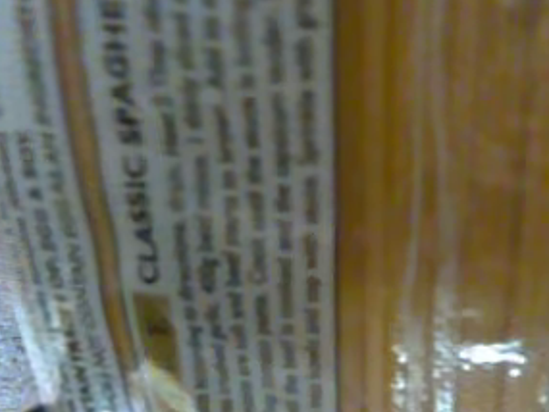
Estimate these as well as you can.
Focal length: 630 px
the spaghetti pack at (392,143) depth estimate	0.045 m
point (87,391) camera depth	0.064 m
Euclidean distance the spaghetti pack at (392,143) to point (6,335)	0.076 m
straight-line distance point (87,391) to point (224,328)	0.018 m
